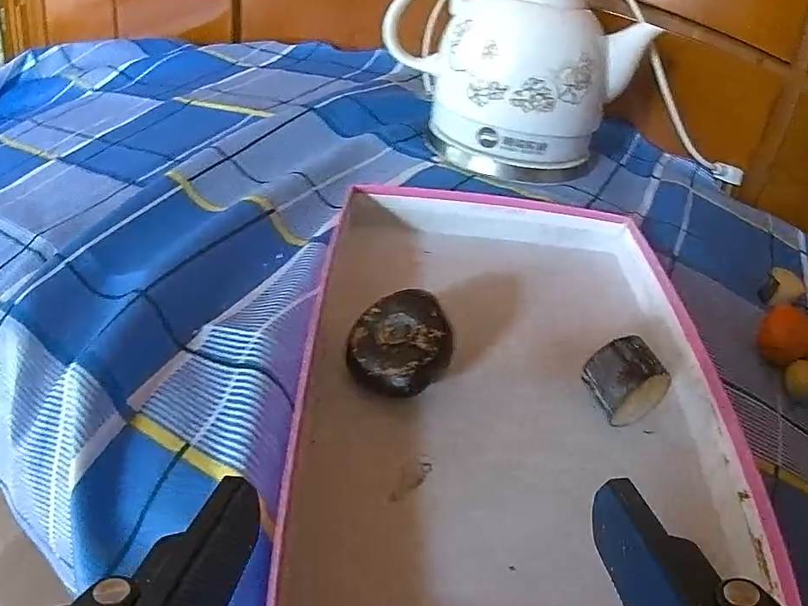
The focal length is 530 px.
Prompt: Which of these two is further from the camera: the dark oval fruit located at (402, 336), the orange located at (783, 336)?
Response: My answer is the orange.

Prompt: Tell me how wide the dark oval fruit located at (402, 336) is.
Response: I'd estimate 1.9 inches.

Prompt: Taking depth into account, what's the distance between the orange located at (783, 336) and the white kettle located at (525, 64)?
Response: Looks like 10.4 inches.

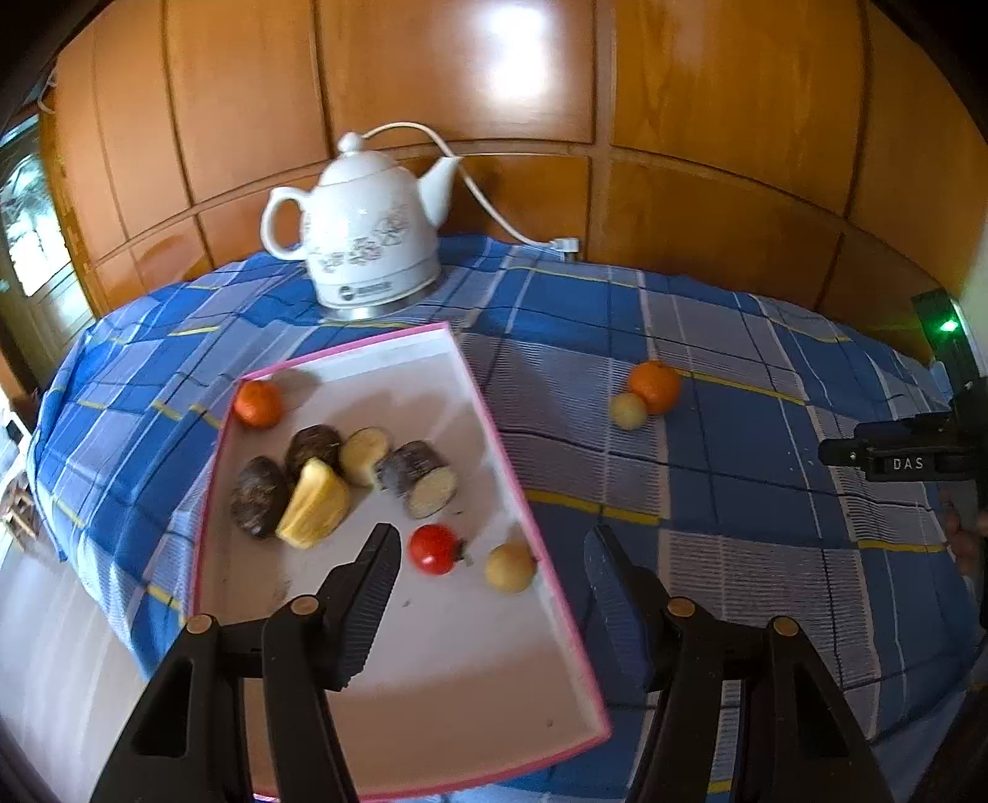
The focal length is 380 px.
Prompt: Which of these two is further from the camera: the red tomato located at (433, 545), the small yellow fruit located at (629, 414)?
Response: My answer is the small yellow fruit.

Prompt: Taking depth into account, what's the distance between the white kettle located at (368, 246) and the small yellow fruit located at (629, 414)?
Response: Looks like 10.9 inches.

